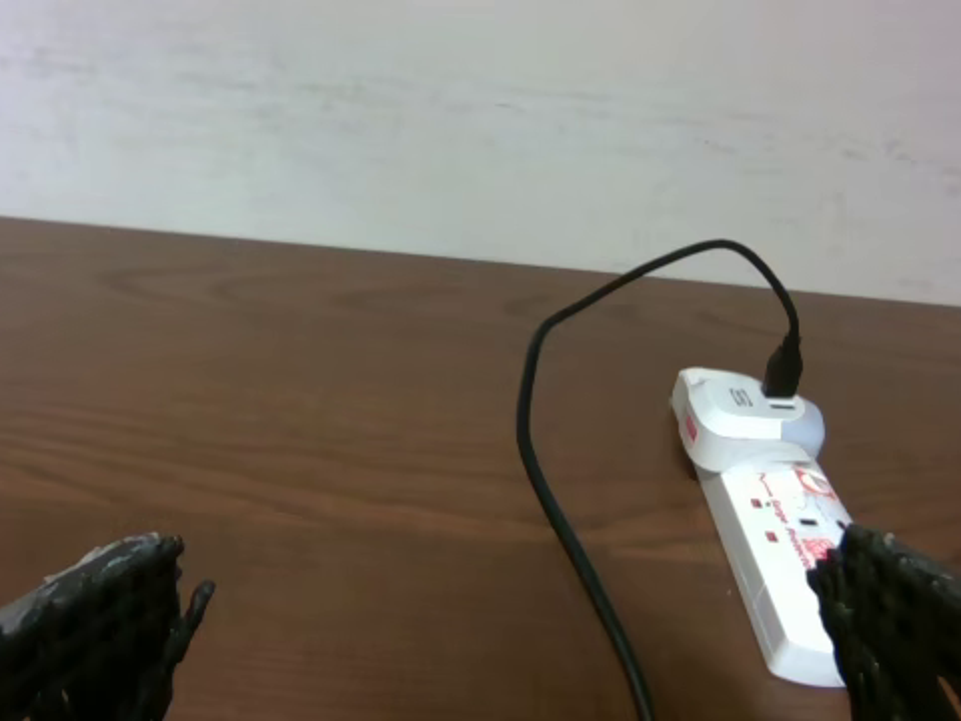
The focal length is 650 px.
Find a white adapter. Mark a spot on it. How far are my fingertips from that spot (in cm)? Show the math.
Where the fingertips would meet: at (487, 596), depth: about 9.5 cm
White adapter: at (749, 433), depth: about 32.9 cm
Forward = object depth - fingertip depth = 32.9 - 9.5 = 23.4 cm
Right of the fingertips: about 13.3 cm
Down from the fingertips: about 0.4 cm
Total distance = sqrt(forward^2 + right^2 + down^2) = sqrt(23.4^2 + 13.3^2 + 0.4^2) = 26.9 cm
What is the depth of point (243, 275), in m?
0.55
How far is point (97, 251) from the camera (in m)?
0.56
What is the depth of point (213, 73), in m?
0.53
